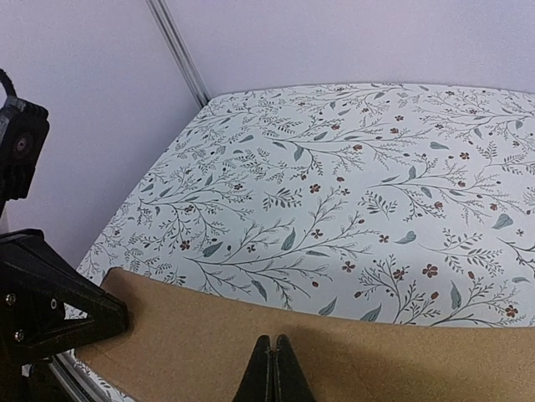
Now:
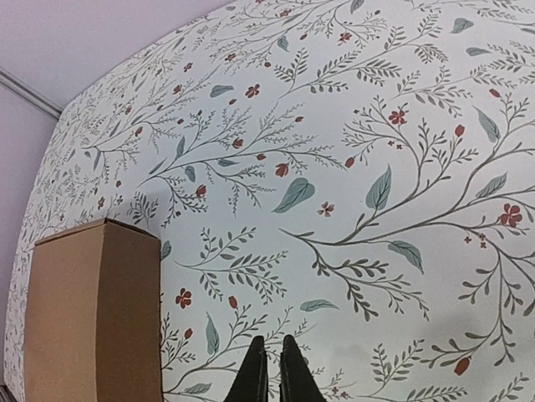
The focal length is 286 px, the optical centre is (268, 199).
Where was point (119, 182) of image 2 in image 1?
[341, 178]
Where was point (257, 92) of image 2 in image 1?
[467, 157]
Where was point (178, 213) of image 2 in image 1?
[419, 214]
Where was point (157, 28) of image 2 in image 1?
[355, 74]
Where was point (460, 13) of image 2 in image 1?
out of view
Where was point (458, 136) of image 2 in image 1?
out of view
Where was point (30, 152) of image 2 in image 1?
[169, 118]
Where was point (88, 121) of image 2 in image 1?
[269, 118]
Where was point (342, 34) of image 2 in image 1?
[514, 141]
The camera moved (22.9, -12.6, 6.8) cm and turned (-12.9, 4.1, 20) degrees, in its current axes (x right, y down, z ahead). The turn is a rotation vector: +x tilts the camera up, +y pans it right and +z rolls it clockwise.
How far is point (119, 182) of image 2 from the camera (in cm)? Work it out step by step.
In image 1: (341, 178)
Lens distortion: too large to triangulate
Estimated depth ~ 31.8 cm
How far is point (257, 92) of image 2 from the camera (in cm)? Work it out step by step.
In image 1: (467, 157)
Lens distortion: too large to triangulate
Estimated depth ~ 26.5 cm
